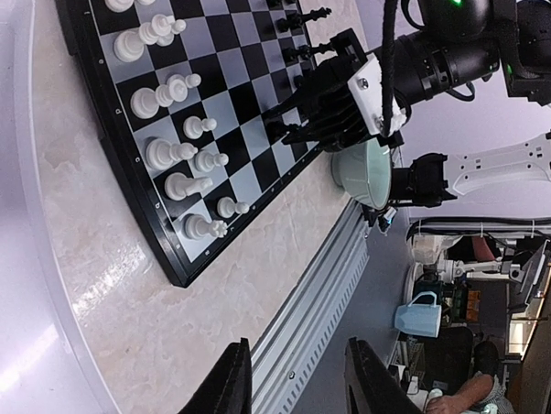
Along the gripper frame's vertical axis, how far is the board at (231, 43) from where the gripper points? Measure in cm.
Move 9.2 cm up.
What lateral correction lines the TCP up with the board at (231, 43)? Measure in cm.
Just about 5.3 cm to the left.
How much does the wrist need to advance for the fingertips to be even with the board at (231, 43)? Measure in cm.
21.5 cm along the approach axis.
